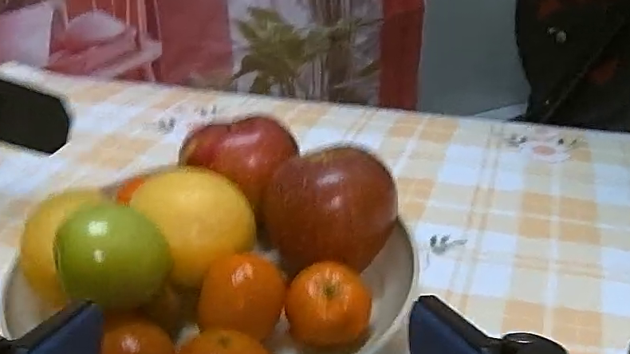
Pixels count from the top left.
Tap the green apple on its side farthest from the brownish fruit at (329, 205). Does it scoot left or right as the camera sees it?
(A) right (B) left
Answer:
A
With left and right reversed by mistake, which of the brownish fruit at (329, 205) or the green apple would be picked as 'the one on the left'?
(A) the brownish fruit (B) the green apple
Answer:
A
